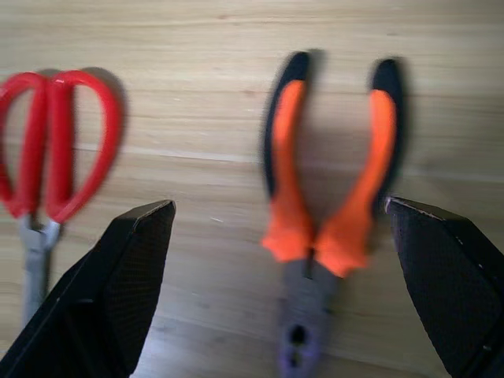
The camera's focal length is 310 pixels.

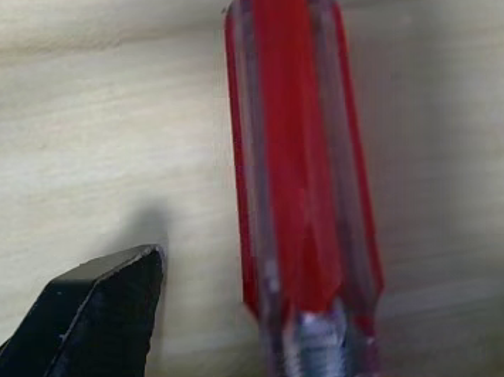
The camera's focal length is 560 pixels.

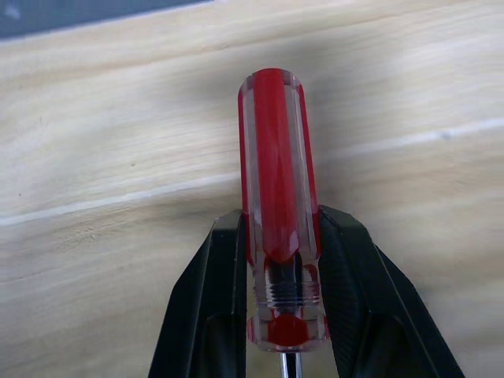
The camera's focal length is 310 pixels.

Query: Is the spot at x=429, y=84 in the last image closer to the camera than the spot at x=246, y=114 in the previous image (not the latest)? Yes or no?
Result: no
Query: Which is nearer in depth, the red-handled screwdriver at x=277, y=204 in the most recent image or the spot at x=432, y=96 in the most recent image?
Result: the red-handled screwdriver at x=277, y=204 in the most recent image
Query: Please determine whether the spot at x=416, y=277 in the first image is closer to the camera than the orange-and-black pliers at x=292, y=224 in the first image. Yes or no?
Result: yes
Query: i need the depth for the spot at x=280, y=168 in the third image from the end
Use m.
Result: 0.135 m
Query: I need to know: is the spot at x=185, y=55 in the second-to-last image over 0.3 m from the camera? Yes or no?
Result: no
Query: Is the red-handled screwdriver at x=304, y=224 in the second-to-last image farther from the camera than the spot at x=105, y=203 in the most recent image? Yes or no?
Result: no
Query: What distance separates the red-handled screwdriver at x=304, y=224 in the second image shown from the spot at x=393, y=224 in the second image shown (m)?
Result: 0.027 m
